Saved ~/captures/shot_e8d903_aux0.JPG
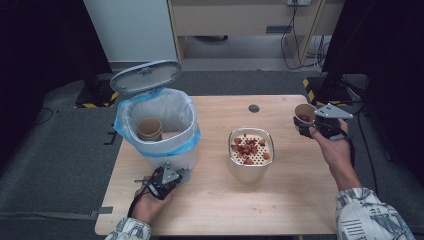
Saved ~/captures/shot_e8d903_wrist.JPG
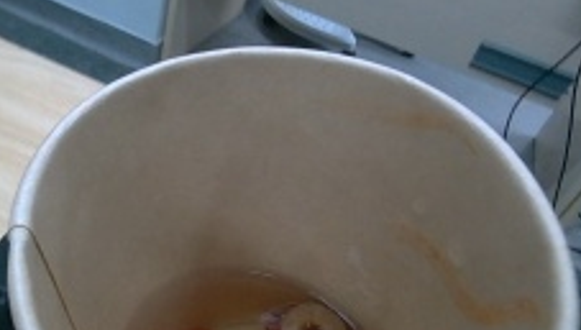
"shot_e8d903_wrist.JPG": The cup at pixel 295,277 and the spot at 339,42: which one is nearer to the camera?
The cup at pixel 295,277.

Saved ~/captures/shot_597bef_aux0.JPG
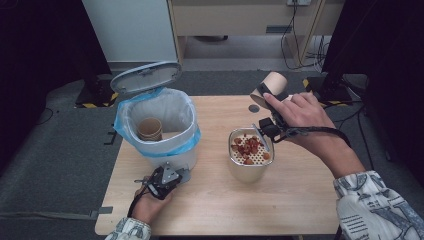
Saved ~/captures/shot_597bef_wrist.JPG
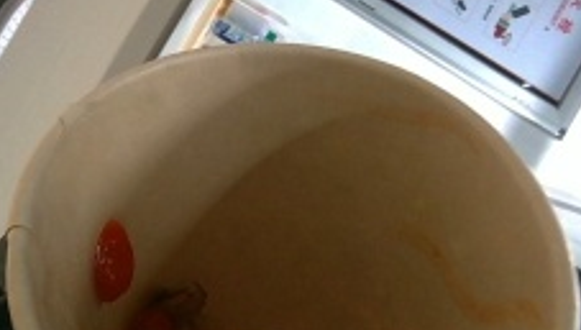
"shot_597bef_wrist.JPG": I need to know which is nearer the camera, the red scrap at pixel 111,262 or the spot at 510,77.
The red scrap at pixel 111,262.

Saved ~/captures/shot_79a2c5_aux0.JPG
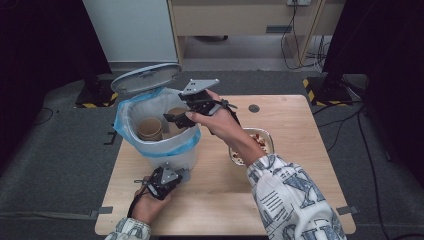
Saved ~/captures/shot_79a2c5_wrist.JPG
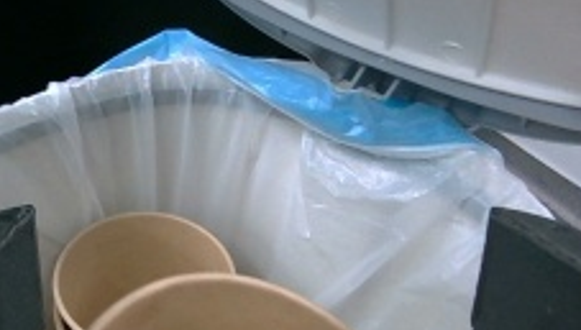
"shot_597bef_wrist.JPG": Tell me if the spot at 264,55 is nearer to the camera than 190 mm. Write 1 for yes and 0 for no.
1

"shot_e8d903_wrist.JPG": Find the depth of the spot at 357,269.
Approximately 129 mm.

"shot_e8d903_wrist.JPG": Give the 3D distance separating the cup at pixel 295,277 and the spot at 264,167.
Approximately 37 mm.

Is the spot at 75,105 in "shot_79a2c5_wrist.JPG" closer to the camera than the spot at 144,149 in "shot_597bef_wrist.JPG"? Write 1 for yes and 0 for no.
0

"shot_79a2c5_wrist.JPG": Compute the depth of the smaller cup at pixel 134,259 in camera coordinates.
Approximately 247 mm.

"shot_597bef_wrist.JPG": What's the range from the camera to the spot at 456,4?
Approximately 1523 mm.

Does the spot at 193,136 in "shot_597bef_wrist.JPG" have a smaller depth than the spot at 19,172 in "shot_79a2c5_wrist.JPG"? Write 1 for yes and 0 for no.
1

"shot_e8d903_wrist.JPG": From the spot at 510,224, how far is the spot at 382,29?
Approximately 1405 mm.

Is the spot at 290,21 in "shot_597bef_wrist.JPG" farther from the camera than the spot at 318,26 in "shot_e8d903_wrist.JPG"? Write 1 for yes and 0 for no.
0

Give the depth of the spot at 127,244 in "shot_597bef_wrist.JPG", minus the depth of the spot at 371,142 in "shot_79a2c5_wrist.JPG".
-100 mm.

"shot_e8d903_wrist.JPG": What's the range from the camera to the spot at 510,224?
Approximately 86 mm.

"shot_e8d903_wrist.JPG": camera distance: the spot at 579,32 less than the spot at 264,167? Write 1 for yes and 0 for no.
0

